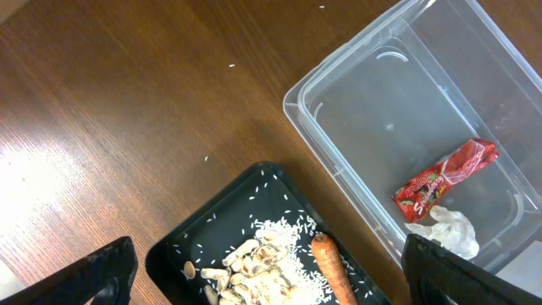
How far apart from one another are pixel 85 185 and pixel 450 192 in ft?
1.489

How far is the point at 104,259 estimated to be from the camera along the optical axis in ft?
0.256

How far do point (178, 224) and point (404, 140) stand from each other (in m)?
0.299

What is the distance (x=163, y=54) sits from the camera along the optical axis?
33.8 centimetres

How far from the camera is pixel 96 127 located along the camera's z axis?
1.100 ft

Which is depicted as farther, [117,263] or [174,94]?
[174,94]

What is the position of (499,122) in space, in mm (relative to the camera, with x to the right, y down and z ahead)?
(272, -37, 325)

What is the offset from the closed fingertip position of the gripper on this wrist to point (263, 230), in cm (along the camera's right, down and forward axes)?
(-0.8, 6.0, 24.1)

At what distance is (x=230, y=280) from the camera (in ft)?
1.088

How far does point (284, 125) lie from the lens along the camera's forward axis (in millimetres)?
341

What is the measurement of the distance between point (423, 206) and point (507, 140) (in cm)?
13.0

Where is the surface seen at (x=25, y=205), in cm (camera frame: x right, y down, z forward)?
(-30.0, 6.4, 33.2)

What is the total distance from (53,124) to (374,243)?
423mm

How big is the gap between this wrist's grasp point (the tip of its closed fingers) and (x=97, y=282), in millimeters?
51

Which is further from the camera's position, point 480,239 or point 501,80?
point 480,239

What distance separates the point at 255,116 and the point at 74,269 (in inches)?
11.15

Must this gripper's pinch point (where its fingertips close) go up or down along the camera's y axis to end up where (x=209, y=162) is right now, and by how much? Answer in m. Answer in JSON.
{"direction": "up", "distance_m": 0.023}

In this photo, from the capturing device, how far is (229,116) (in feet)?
1.113

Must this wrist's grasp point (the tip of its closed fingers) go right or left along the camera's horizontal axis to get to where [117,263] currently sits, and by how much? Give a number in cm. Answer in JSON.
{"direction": "left", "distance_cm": 4.7}

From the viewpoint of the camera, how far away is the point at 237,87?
1.115ft

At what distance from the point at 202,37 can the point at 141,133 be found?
14.1 cm

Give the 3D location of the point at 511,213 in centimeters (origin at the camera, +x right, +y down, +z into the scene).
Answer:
(30.5, 7.7, 34.6)

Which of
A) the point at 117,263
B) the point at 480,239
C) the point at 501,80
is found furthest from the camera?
the point at 480,239

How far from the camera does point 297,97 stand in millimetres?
335

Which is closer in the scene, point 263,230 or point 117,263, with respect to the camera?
point 117,263

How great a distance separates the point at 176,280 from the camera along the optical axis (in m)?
0.330

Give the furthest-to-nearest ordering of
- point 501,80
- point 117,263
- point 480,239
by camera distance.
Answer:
point 480,239, point 501,80, point 117,263
